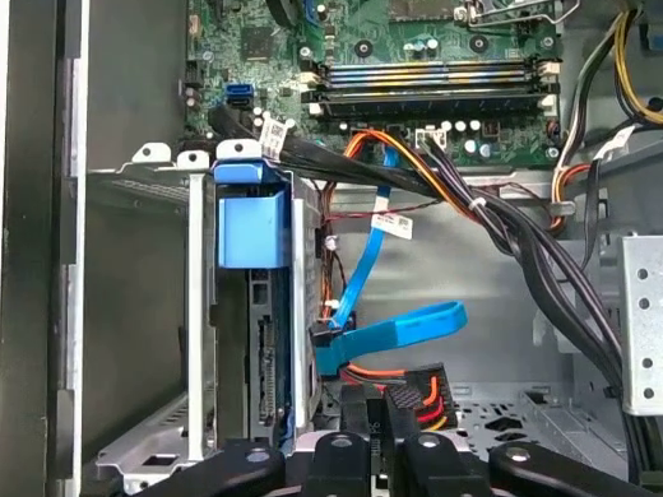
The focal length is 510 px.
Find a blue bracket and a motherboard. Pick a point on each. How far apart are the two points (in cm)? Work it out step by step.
Blue bracket: pixel (334, 357), depth ≈ 23.2 cm
Motherboard: pixel (334, 29), depth ≈ 33.5 cm
Difference across the image ≈ 18.9 cm
Depth difference = 33.5 - 23.2 = 10.3 cm
Straight-line distance = sqrt(difference across the image^2 + depth difference^2) = sqrt(18.9^2 + 10.3^2) = 21.5 cm
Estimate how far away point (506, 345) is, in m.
0.332
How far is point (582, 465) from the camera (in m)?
0.106
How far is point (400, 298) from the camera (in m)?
0.340
